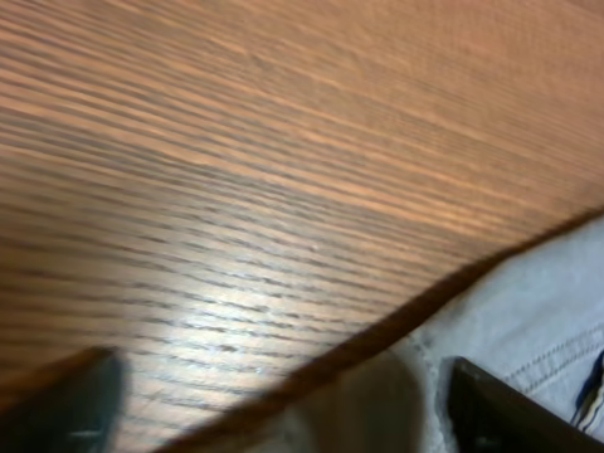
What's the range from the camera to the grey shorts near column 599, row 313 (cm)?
17.0 centimeters or so.
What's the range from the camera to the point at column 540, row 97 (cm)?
20.3 centimeters or so.
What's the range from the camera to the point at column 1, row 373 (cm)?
9.0 centimeters or so.
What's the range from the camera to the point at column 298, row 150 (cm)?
13.8 centimeters or so.
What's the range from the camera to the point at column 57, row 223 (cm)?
10.2 centimeters or so.
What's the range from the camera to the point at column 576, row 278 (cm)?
16.6 centimeters or so.
